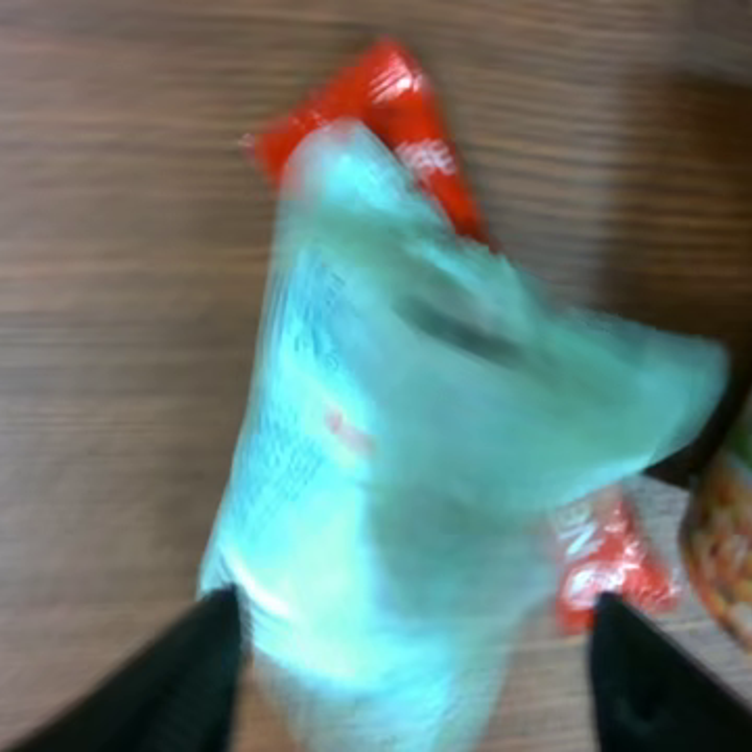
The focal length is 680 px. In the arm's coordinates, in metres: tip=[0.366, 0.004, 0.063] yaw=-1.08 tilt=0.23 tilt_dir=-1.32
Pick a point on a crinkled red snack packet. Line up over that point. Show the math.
Crinkled red snack packet: pixel (377, 92)
Spot straight below the gripper: (346, 380)
Error right in the picture ~ 0.008 m
Error up in the picture ~ 0.062 m
Picture right, in the arm's axes = (cos(yaw), sin(yaw)) = (cos(-1.08), sin(-1.08)) = (0.471, -0.882)
Picture up, in the arm's axes = (-sin(yaw), cos(yaw)) = (0.882, 0.471)
Move = error right * picture right + error up * picture up = 0.008 * (0.471, -0.882) + 0.062 * (0.882, 0.471) = (0.058, 0.022) m
Goal = tip + move = (0.366, 0.004) + (0.058, 0.022) = (0.424, 0.026) m
Distance to move = sqrt(0.058**2 + 0.022**2) = 0.062 m
Lined up before the move (within 0.02 m)? 0.062 >= 0.02, so no
